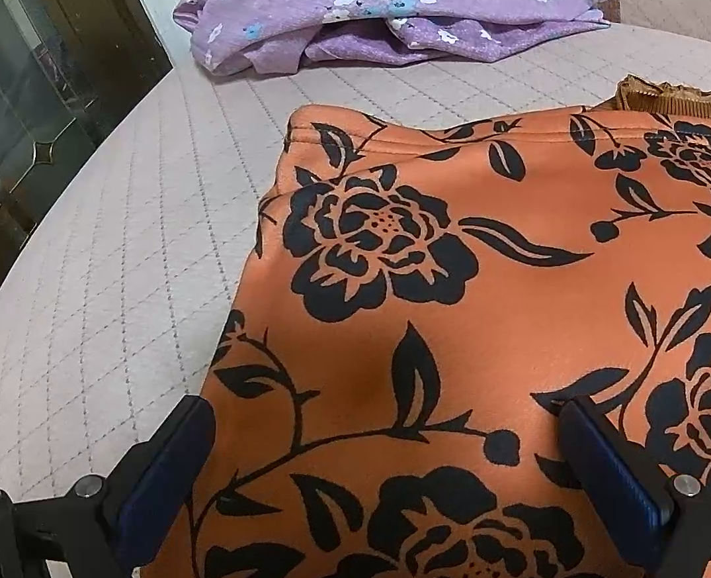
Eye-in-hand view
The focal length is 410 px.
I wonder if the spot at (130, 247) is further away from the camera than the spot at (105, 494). yes
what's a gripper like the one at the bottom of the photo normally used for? grabbing and holding things
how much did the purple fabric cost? i can't tell its price from a photo.
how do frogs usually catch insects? they usually flick out a sticky tongue to grab them.
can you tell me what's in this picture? a robot gripper is over an orange fabric item with black flowers, lying on a pale quilted surface with some purple patterned cloth behind it.
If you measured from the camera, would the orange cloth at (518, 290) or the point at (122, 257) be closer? the orange cloth
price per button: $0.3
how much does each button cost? $0.3
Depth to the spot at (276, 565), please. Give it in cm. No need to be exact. 9 cm
